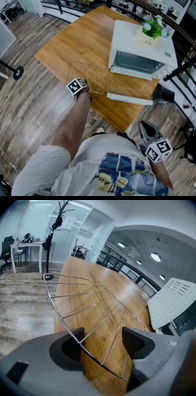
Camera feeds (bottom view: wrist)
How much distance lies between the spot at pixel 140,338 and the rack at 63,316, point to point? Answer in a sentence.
From the spot at pixel 140,338 to the rack at 63,316 it is 14.0 cm.
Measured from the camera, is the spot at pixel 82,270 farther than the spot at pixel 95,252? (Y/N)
N.
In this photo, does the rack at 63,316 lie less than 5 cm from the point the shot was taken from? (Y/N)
N.
